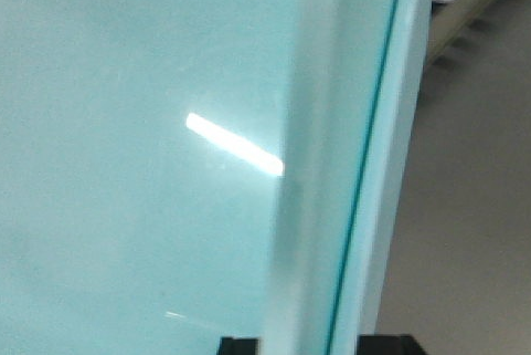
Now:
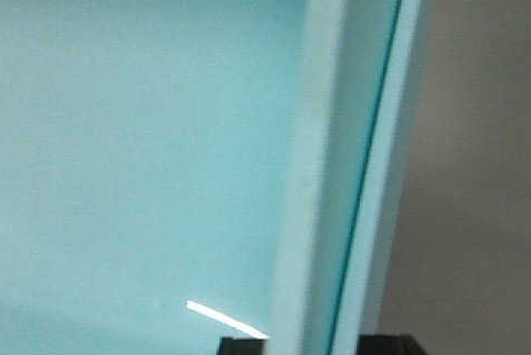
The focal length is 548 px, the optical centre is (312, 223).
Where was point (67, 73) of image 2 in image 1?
[63, 64]
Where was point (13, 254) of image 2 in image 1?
[10, 247]
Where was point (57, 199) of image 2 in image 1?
[54, 191]
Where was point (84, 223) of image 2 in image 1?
[81, 216]
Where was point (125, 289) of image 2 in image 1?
[123, 281]
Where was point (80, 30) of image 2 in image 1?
[75, 20]
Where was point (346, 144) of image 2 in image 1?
[344, 134]
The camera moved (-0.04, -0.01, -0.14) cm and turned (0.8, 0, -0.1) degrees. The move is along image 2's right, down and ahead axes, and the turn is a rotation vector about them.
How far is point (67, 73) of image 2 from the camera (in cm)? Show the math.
Same point in image 1: (63, 64)
Lens distortion: small
Without the rotation = (63, 64) rotated by (-0.8, 0, 0.1) degrees = (64, 72)
Shift in x = 64 − 67 = -3 px, too small to triangulate
Depth ≈ 19.7 cm
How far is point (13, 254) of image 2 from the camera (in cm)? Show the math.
Same point in image 1: (10, 247)
Lens distortion: small
Without the rotation = (10, 247) rotated by (-0.8, 0, 0.1) degrees = (10, 254)
Shift in x = 10 − 13 = -3 px, too small to triangulate
Depth ≈ 21.3 cm
